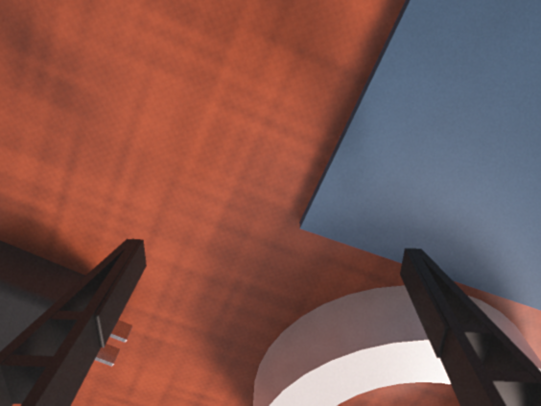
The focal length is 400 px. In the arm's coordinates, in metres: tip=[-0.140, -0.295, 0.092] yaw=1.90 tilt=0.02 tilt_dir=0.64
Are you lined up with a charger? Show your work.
Charger: at (18, 296)
Where the gripper would land: (274, 212)
Offset right in the image: about -0.075 m
Offset up in the image: about -0.021 m
Image right, in the arm's axes = (cos(yaw), sin(yaw)) = (cos(1.90), sin(1.90)) = (-0.323, 0.946)
Image up, in the arm's axes = (-sin(yaw), cos(yaw)) = (-0.946, -0.323)
Move = offset right * image right + offset up * image up = -0.075 * (-0.323, 0.946) + (-0.021) * (-0.946, -0.323) = (0.044, -0.064) m
Goal = tip + move = (-0.140, -0.295) + (0.044, -0.064) = (-0.096, -0.359) m
Length of the move = sqrt(0.044^2 + (-0.064)^2) = 0.078 m
Lined up (within 0.02 m)? 0.078 >= 0.02, so no
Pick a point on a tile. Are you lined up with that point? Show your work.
Tile: at (474, 129)
Where the gripper would land: (274, 212)
Offset right in the image: about 0.054 m
Offset up in the image: about 0.031 m
Image right, in the arm's axes = (cos(yaw), sin(yaw)) = (cos(1.90), sin(1.90)) = (-0.323, 0.946)
Image up, in the arm's axes = (-sin(yaw), cos(yaw)) = (-0.946, -0.323)
Move = offset right * image right + offset up * image up = 0.054 * (-0.323, 0.946) + 0.031 * (-0.946, -0.323) = (-0.047, 0.041) m
Goal = tip + move = (-0.140, -0.295) + (-0.047, 0.041) = (-0.187, -0.254) m
Length of the move = sqrt((-0.047)^2 + 0.041^2) = 0.062 m
Lined up (within 0.02 m)? 0.062 >= 0.02, so no
